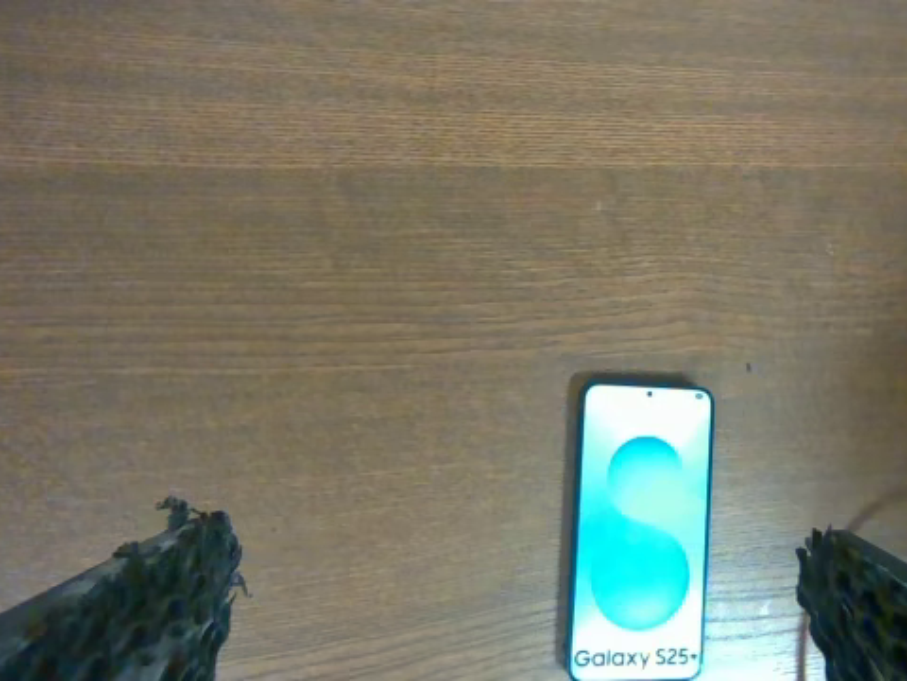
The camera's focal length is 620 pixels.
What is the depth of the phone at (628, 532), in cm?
34.8
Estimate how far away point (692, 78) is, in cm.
36.4
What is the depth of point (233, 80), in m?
0.312
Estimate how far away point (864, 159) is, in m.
0.384
